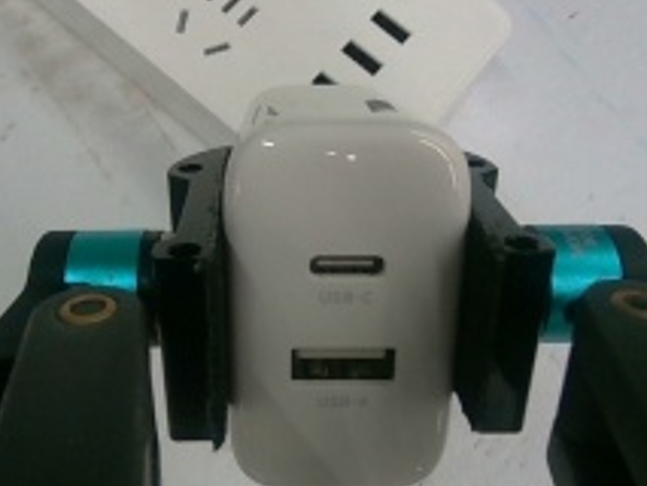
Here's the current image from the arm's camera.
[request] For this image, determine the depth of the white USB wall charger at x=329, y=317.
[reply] The white USB wall charger at x=329, y=317 has a depth from the camera of 10 cm.
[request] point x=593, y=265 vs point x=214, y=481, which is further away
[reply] In terms of distance to the camera, between point x=593, y=265 and point x=214, y=481 the larger belongs to point x=214, y=481.
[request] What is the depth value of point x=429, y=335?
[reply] The distance between the camera and point x=429, y=335 comes out to 10 cm.
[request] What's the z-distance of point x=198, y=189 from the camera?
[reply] The depth of point x=198, y=189 is 10 cm.
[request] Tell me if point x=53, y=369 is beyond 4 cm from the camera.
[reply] yes
